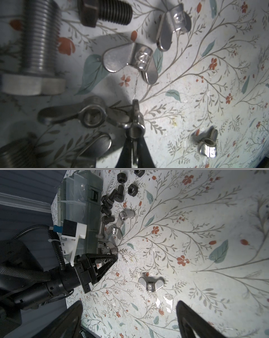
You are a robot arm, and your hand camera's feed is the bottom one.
how far the lone wing nut seen at x=151, y=284 from gripper fingers
No need to be exact.
5 inches

